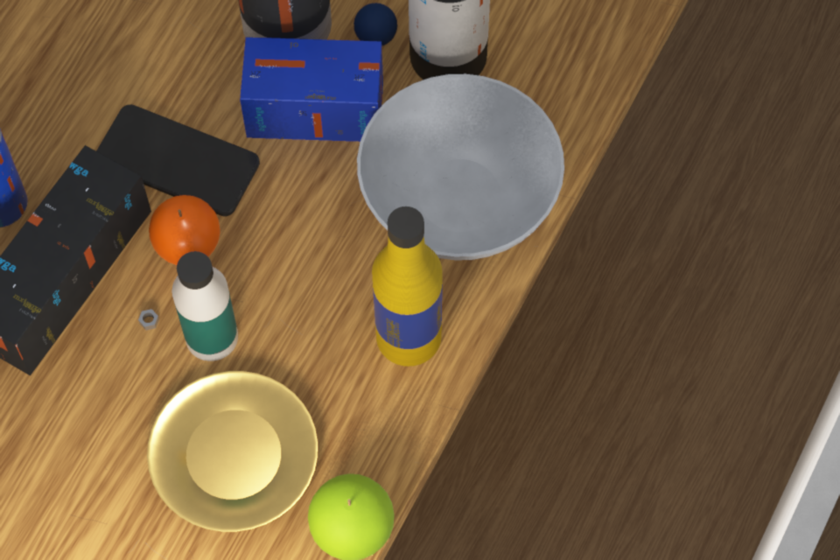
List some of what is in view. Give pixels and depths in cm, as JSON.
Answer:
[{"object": "bowl", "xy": [463, 164], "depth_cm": 187.8}, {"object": "bottle", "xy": [204, 308], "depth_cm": 170.0}]

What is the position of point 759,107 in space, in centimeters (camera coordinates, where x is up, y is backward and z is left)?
(23.4, -267.4, -46.0)

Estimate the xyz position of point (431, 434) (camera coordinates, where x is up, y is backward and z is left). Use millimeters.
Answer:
(-138, -1767, -11)

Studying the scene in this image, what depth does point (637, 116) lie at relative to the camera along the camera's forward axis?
105.06 inches

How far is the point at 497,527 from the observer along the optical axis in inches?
95.47

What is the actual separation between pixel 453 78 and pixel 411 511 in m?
0.76

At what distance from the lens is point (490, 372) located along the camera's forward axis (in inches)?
98.90

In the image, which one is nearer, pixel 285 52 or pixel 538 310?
pixel 285 52

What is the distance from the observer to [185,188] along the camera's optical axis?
1.86m

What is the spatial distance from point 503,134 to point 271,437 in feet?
1.20

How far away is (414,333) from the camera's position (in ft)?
5.67

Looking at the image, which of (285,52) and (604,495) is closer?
(285,52)

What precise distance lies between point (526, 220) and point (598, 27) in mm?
239

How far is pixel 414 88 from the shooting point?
6.048 feet

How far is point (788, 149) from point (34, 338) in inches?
48.88

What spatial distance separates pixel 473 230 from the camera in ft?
6.06

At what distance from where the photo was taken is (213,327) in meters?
1.73
